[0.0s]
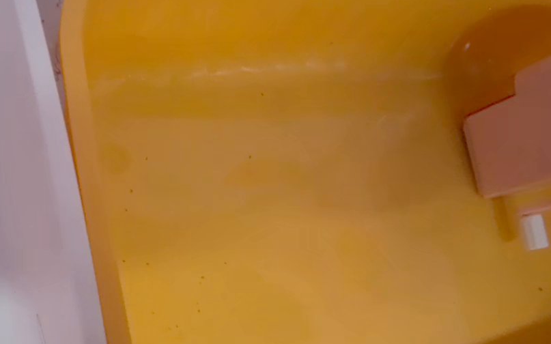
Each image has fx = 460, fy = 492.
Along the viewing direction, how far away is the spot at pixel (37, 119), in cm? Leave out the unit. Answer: 13.8
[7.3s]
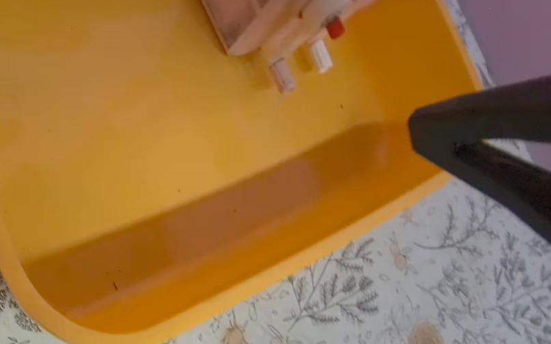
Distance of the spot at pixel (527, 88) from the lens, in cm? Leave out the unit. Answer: 18.6
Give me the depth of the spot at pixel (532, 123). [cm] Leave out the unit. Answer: 17.9
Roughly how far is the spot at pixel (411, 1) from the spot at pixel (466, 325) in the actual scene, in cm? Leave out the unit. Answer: 22.7
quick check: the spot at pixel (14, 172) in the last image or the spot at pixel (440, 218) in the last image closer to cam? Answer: spot at pixel (14, 172) in the last image
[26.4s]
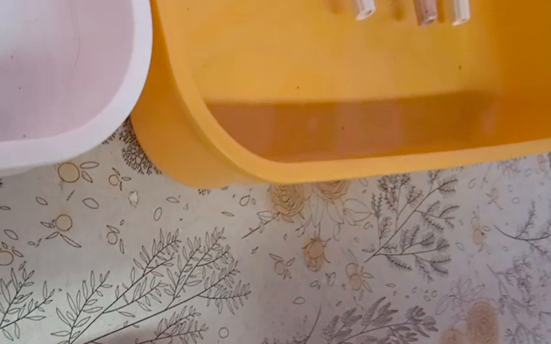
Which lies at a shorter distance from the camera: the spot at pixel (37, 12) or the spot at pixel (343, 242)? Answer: spot at pixel (37, 12)
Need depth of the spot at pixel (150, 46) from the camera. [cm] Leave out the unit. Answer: 17.2
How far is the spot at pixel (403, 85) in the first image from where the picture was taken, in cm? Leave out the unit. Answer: 33.4
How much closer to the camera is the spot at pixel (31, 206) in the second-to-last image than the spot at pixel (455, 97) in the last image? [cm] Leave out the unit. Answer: 19.4
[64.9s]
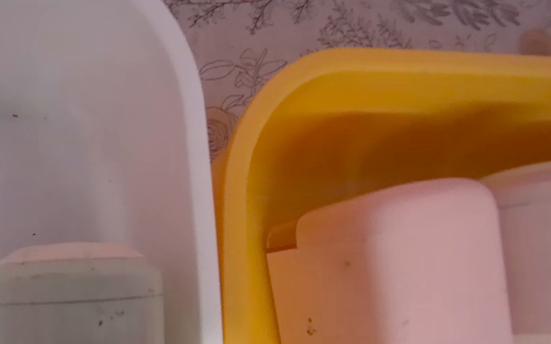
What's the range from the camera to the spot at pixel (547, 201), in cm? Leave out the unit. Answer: 20.1
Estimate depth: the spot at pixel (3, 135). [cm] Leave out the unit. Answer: 18.0
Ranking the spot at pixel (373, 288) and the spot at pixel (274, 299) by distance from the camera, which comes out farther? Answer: spot at pixel (274, 299)
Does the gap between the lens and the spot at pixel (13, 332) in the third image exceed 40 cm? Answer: nope
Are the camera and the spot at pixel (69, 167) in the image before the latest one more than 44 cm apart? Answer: nope
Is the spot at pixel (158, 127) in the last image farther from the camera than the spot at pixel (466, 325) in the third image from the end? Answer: nope
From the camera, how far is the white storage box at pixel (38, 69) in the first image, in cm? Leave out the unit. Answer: 14.1
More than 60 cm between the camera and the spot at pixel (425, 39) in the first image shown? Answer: nope
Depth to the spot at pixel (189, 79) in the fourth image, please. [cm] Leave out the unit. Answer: 15.5
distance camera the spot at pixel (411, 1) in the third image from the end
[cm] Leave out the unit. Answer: 39.6
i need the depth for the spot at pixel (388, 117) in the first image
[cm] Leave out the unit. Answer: 32.1
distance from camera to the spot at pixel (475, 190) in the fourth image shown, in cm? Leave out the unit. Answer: 19.3
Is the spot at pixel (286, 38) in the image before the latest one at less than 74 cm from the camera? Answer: yep
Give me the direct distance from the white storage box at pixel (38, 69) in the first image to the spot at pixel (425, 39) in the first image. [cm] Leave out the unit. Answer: 23.9
